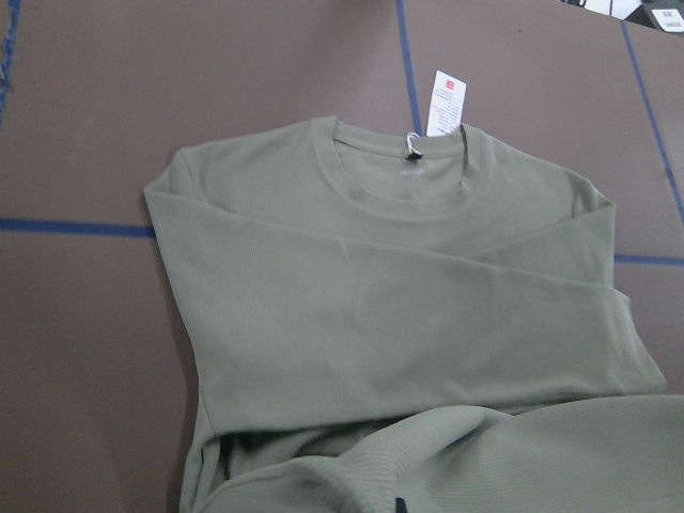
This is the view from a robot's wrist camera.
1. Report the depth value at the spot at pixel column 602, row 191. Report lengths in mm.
I'd estimate 635 mm.
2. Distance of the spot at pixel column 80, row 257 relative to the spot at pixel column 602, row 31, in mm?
My estimate is 777 mm.
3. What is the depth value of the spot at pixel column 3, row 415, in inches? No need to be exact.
About 14 in from the camera.
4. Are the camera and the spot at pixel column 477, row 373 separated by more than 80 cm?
Nope.
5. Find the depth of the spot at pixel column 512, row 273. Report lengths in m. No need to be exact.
0.53 m or so.
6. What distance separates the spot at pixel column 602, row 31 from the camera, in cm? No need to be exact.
Around 75 cm.
